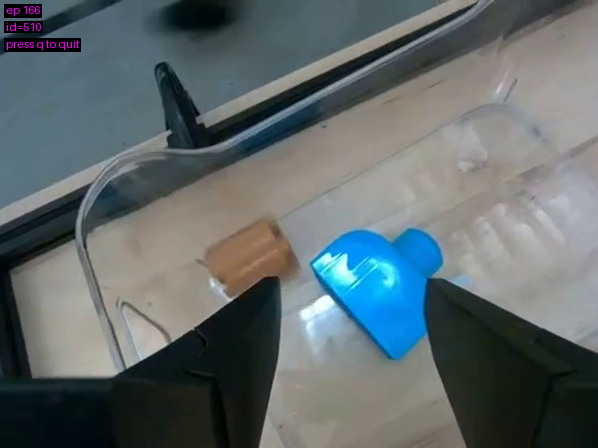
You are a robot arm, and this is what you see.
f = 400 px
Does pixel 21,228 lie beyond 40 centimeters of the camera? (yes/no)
No.
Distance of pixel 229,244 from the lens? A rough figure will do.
Pixel 229,244 has a depth from the camera of 22 centimeters.
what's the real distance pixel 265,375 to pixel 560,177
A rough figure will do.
The distance from pixel 265,375 to pixel 560,177 is 23 centimeters.
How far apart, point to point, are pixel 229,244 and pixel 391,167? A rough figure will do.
The vector from pixel 229,244 to pixel 391,167 has a length of 11 centimeters.
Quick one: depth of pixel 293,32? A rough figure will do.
Seen from the camera, pixel 293,32 lies at a depth of 138 centimeters.
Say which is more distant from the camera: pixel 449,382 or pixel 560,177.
As for pixel 449,382 and pixel 560,177, the farther away is pixel 560,177.
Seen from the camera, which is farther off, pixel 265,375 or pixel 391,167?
Of pixel 265,375 and pixel 391,167, the more remote from the camera is pixel 391,167.
